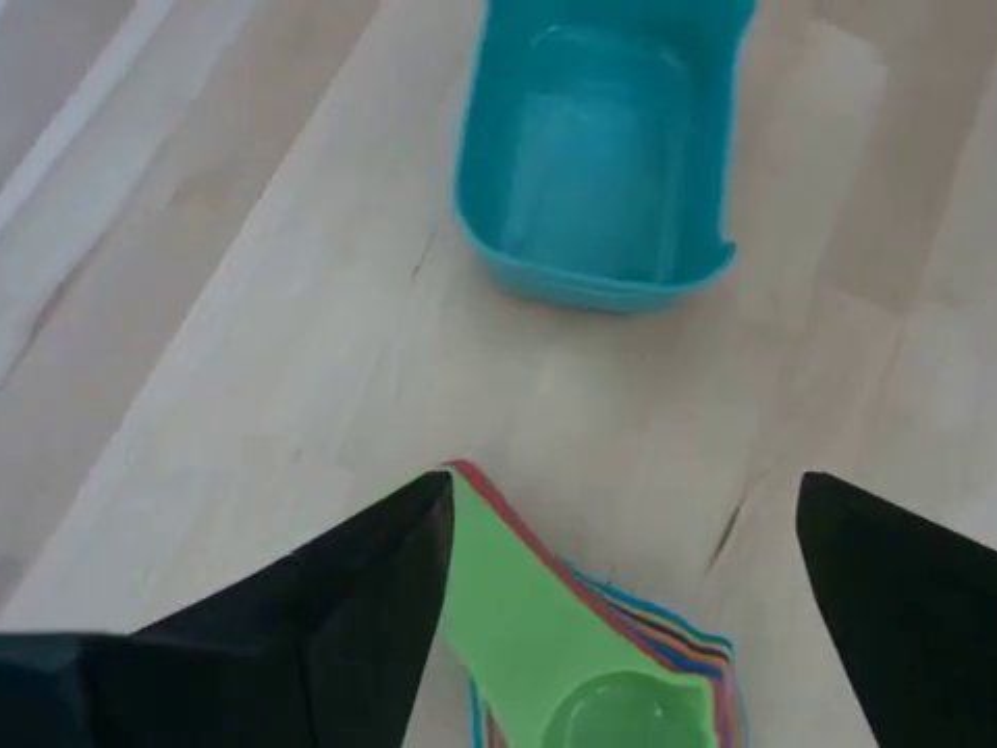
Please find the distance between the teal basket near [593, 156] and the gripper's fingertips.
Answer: 23.1cm
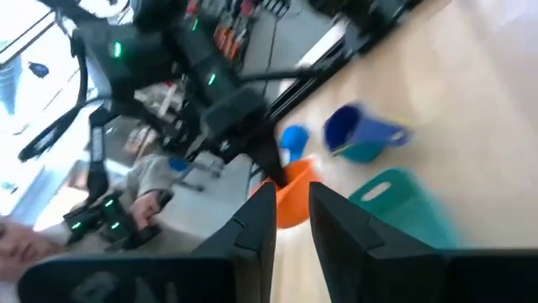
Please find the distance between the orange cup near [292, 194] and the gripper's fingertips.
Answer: 12.5cm
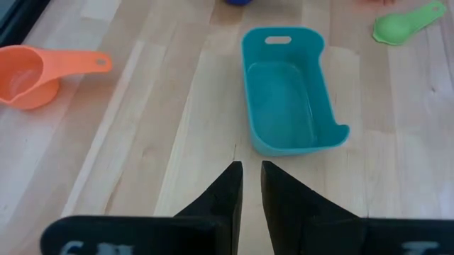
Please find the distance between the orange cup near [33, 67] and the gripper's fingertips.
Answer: 32.5cm
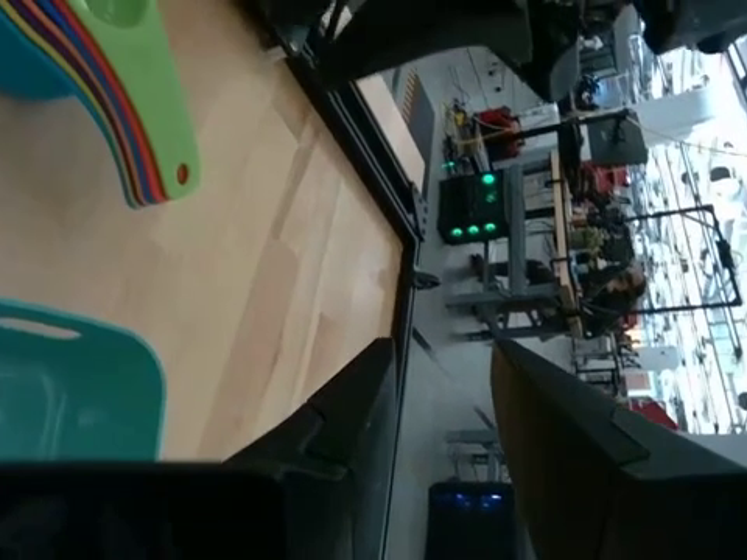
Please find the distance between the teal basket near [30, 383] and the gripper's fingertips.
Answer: 21.8cm
